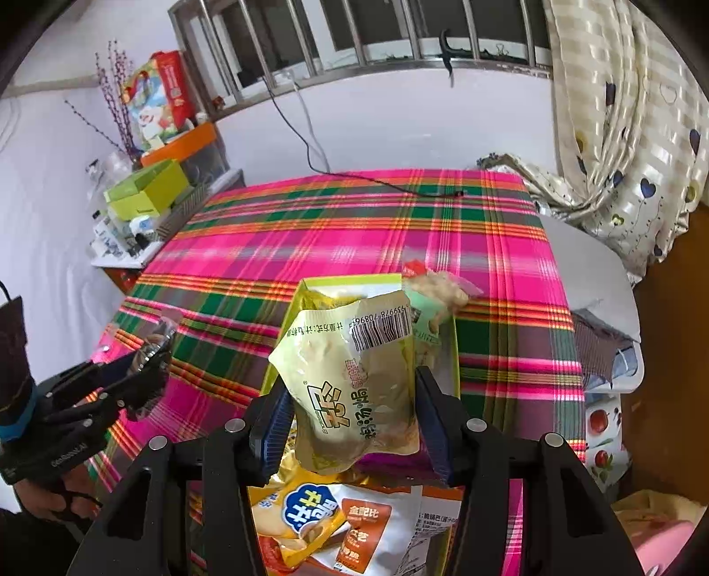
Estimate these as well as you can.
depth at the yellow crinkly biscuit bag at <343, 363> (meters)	0.09
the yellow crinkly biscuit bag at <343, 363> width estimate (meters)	0.05
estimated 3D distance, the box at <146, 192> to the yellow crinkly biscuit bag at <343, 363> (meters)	0.73
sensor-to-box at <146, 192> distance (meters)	0.51
